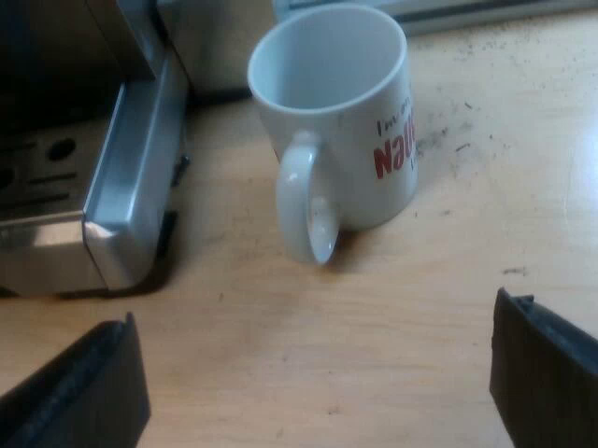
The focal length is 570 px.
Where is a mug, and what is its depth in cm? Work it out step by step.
Location: (346, 121)
Endpoints: (272, 146), (413, 115)
Apparent size = √((413 - 272)² + (146 - 115)²) = 144 px
Real size ≈ 7.5 cm
Distance from the camera = focal length · real size / apparent size = 570 · 7.5 / 144 = 29.7 cm
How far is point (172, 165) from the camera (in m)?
0.38
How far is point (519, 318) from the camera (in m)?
0.10
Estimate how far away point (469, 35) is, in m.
0.42
